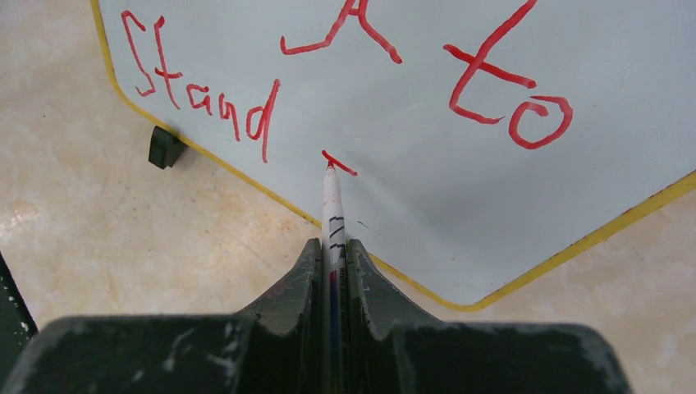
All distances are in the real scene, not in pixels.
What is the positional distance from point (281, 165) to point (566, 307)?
0.23 metres

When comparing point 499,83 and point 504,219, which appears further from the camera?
point 504,219

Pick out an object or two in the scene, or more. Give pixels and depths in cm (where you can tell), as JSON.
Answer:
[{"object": "whiteboard", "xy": [410, 81], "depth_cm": 15.2}, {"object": "white marker", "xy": [331, 206], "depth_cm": 15.6}, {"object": "short stroke", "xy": [338, 163]}]

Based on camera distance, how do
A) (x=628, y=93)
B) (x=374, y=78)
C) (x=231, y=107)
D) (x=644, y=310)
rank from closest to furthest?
(x=628, y=93) → (x=374, y=78) → (x=231, y=107) → (x=644, y=310)

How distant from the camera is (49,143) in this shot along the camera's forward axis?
0.28 metres

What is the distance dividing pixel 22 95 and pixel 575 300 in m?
0.47

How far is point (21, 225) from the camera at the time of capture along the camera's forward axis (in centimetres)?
27.8

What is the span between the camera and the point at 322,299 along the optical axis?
0.275 feet

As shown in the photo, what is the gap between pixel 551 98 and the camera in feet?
0.43

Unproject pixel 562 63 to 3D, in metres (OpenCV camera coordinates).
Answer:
(0.075, -0.048, 0.124)

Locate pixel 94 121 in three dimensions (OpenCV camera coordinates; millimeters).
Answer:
(-205, -63, 283)

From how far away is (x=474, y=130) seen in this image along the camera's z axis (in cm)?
15.3

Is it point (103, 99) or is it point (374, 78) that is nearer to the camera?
point (374, 78)

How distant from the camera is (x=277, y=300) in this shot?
0.08m

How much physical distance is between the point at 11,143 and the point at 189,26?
215 millimetres

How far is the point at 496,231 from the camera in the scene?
18.2cm

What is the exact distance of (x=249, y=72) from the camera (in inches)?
7.45

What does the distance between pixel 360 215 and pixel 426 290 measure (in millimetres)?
74
